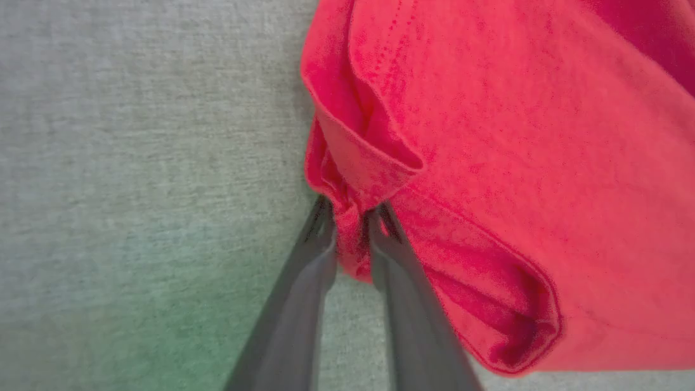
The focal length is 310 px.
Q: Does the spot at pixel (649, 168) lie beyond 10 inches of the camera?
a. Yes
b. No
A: b
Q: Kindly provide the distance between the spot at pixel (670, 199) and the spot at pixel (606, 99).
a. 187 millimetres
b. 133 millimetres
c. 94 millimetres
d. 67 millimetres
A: d
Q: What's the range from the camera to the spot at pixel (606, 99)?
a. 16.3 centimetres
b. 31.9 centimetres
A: a
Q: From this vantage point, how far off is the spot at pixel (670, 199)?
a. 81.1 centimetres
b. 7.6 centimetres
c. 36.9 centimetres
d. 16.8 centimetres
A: d
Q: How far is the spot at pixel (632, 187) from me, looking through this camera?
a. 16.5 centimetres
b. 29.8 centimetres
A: a
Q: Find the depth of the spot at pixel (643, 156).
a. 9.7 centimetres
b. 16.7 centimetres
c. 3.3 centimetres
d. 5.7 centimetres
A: b
